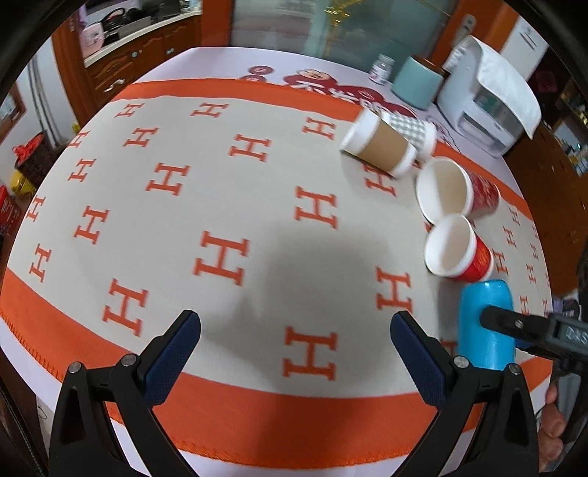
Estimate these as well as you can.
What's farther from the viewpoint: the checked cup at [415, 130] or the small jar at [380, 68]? The small jar.
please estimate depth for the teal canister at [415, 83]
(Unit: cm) 37.9 cm.
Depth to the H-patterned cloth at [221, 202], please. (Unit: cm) 22.4 cm.
